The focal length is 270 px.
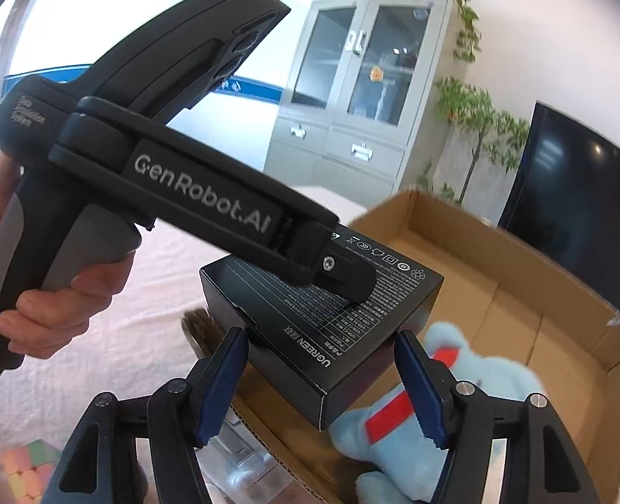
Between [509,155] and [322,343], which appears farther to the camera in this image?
[509,155]

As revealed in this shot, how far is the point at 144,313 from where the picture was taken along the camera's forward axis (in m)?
0.277

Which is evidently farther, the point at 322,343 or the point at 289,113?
the point at 289,113

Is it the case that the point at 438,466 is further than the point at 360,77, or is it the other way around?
the point at 360,77

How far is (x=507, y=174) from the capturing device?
2.994 ft

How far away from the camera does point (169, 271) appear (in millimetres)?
359

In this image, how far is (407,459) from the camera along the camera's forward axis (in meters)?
0.118

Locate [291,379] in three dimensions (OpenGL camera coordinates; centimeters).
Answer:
(-0.8, -5.1, -10.1)

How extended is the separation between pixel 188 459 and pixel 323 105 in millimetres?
1322

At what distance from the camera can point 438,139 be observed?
1041 millimetres

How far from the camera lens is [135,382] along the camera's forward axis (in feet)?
0.650

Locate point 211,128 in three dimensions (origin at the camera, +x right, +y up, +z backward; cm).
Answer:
(-51.9, 65.1, -125.5)

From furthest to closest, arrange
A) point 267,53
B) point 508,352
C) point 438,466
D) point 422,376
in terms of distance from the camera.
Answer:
point 267,53 → point 508,352 → point 438,466 → point 422,376

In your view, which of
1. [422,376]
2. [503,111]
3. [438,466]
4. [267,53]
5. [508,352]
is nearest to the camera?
[422,376]

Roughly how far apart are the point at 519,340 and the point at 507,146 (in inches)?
40.75

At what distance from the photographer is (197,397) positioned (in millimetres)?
69

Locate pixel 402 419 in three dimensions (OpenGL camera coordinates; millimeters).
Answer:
(56, -102, -136)

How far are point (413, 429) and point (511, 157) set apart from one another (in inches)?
46.86

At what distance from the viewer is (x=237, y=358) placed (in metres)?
0.100

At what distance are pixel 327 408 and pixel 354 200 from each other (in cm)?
109.0

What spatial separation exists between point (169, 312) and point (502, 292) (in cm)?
42.6

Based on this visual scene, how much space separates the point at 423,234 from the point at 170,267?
0.367 meters

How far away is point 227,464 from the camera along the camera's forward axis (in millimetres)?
141
